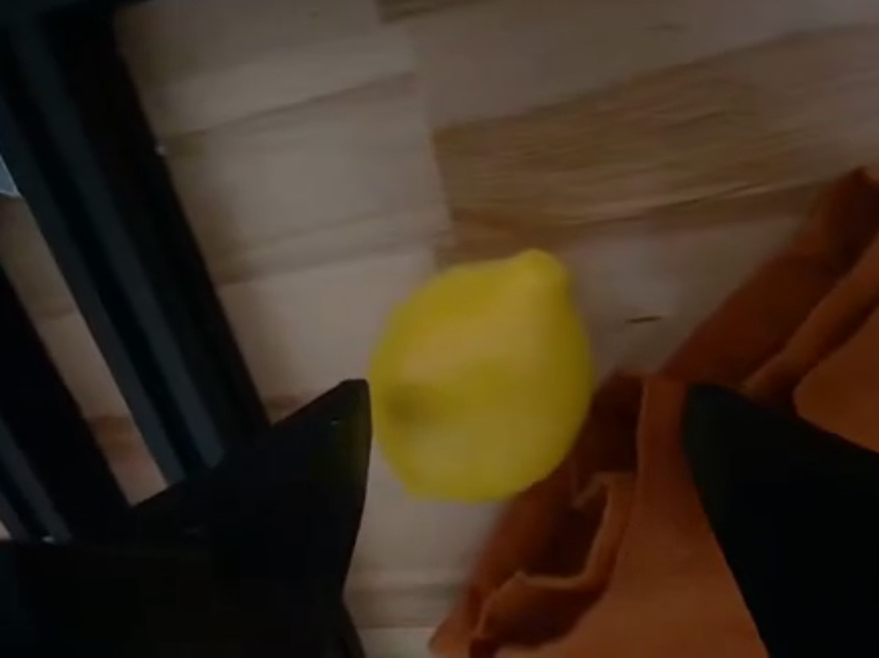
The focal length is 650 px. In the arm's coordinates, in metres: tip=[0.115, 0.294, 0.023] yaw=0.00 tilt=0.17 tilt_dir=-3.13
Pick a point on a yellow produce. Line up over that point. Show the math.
Yellow produce: pixel (480, 374)
Going straight down, the gripper lands at: (536, 394)
Offset right in the picture ≈ -0.010 m
Offset up in the picture ≈ 0.004 m
Picture right, in the arm's axes = (cos(yaw), sin(yaw)) = (cos(0.00), sin(0.00)) = (1.000, 0.000)
Picture up, in the arm's axes = (-sin(yaw), cos(yaw)) = (0.000, 1.000)
Move = offset right · picture right + offset up · picture up = -0.010 · (1.000, 0.000) + 0.004 · (0.000, 1.000) = (-0.010, 0.004) m
Goal = tip + move = (0.115, 0.294) + (-0.010, 0.004) = (0.105, 0.298) m
Distance to move = √((-0.010)² + 0.004²) = 0.011 m
Lined up to begin with (within 0.02 m)? 0.011 < 0.02, so yes
